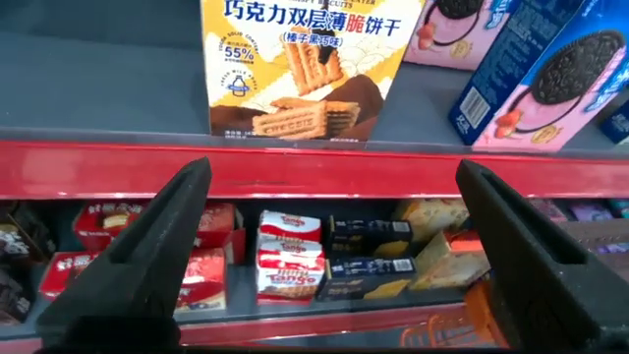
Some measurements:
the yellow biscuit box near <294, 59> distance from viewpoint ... 18.8 centimeters
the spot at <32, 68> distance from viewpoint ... 25.4 centimeters
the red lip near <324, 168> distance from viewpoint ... 25.4 centimeters
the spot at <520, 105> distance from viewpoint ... 24.5 centimeters
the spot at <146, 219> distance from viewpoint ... 8.6 centimeters
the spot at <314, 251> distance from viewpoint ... 49.7 centimeters
